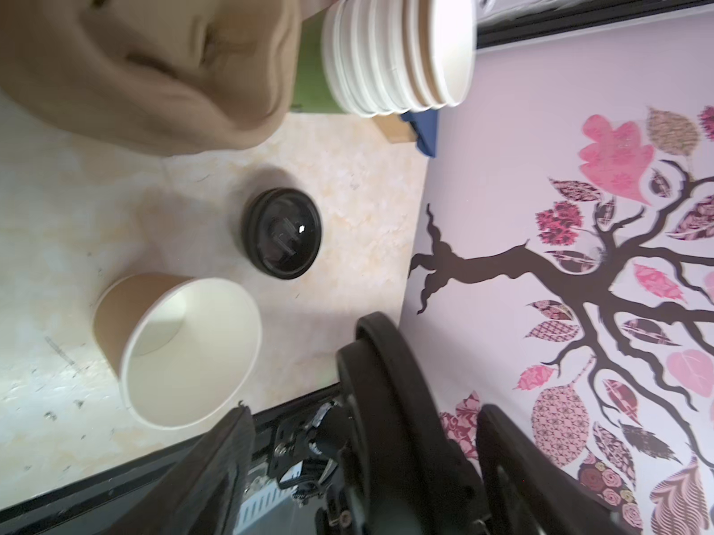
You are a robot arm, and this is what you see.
Which is the more faraway one, the spot at pixel (550, 513) or the spot at pixel (70, 95)?
I think the spot at pixel (70, 95).

What depth does the camera see the spot at pixel (695, 492) at in cm?
About 46.8 cm from the camera.

Does the spot at pixel (173, 110) appear deeper in the image than the spot at pixel (528, 466)? (Y/N)
Y

depth of the spot at pixel (126, 109)
Use cm.
Around 11.2 cm.

I'd like the distance from the camera to the spot at pixel (619, 30). Use cm.
Somewhere near 57.5 cm.

The spot at pixel (70, 95) to the spot at pixel (173, 110), how far in cm?
My estimate is 3.8 cm.

Taking depth into account, what's the distance between the spot at pixel (528, 466) and the spot at pixel (550, 513) in cm?
It's about 0.9 cm.

How much is the distance from the spot at pixel (695, 492) to the spot at pixel (619, 30) in cm?
~77.9 cm

